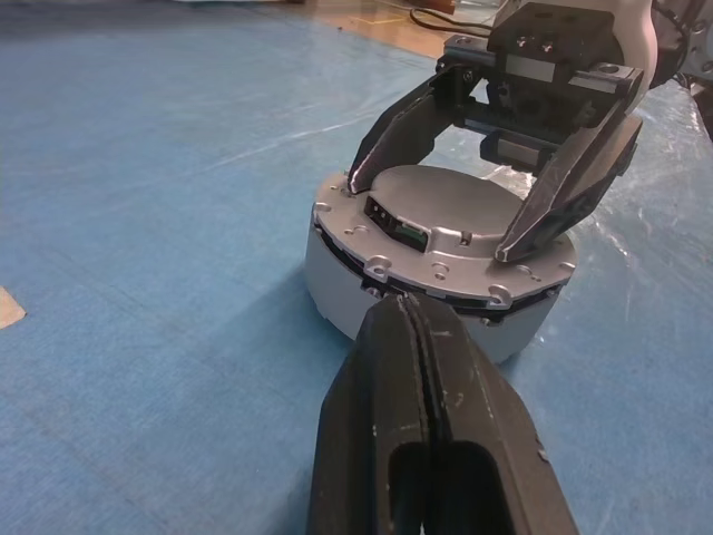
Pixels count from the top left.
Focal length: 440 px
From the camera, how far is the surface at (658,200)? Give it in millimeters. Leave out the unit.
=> 330
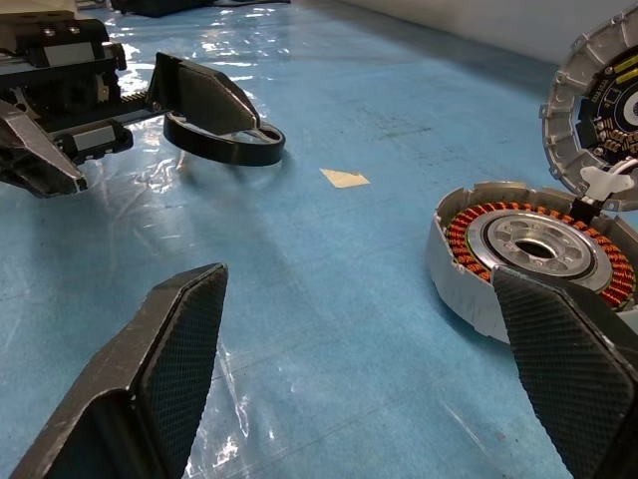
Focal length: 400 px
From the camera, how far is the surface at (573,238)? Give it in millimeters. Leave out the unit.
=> 181
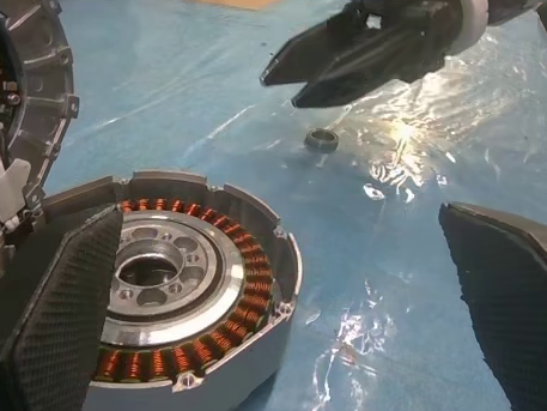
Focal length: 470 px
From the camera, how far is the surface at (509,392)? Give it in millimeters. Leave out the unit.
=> 85
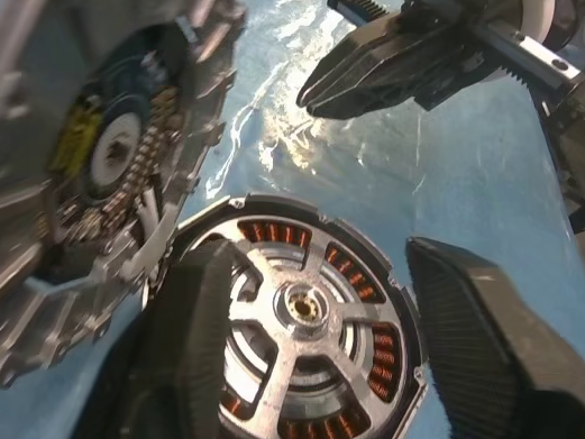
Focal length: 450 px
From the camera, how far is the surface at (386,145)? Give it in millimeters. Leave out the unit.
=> 292
